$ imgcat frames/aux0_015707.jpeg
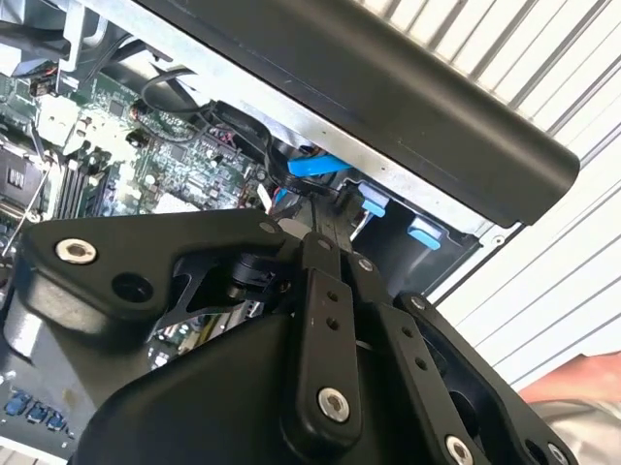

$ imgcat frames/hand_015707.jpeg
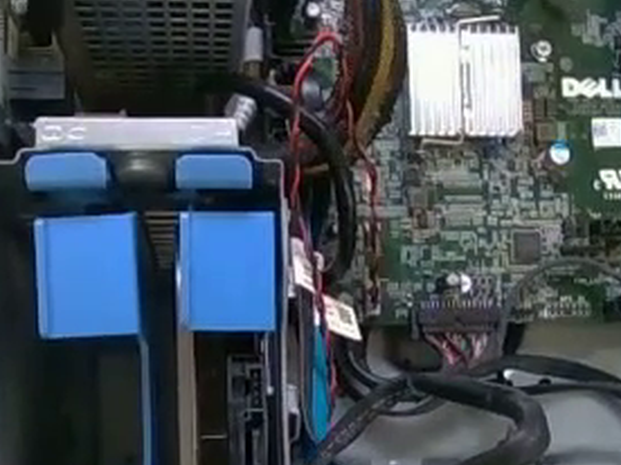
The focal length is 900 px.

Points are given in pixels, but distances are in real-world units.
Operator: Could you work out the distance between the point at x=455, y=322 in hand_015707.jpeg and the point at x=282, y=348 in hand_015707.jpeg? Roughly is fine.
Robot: Roughly 15 cm in a straight line.
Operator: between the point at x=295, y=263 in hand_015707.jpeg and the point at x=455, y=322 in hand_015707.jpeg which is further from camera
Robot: It's the point at x=455, y=322 in hand_015707.jpeg.
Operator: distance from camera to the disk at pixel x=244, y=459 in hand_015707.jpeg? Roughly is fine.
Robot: Estimated at 19 cm.
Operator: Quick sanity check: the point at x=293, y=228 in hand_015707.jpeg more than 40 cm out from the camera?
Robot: no
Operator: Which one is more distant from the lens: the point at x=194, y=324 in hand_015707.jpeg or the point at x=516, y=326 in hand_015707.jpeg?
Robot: It's the point at x=516, y=326 in hand_015707.jpeg.
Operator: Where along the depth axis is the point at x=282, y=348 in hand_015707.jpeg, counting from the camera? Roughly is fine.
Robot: Its depth is about 20 cm.
